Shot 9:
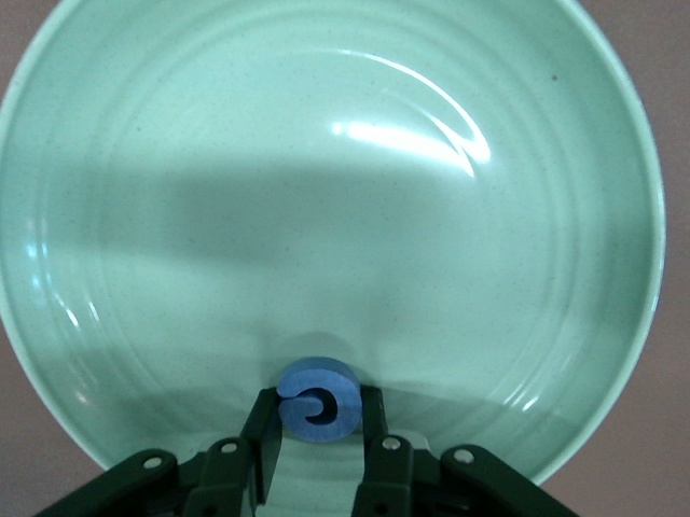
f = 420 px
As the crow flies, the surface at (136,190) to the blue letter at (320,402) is 3.8 inches.
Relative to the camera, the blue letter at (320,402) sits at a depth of 5.8 inches.
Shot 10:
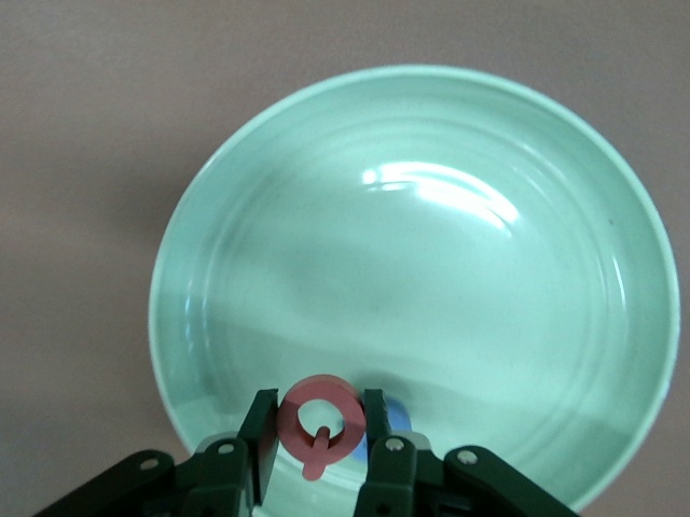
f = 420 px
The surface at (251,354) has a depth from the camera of 7.2 inches.
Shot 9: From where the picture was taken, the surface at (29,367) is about 5.2 inches away.
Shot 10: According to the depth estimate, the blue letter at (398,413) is 7.1 inches from the camera.
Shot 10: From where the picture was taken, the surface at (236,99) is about 6.6 inches away.
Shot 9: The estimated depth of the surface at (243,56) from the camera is 5.1 inches.
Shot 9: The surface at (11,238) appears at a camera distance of 5.0 inches.
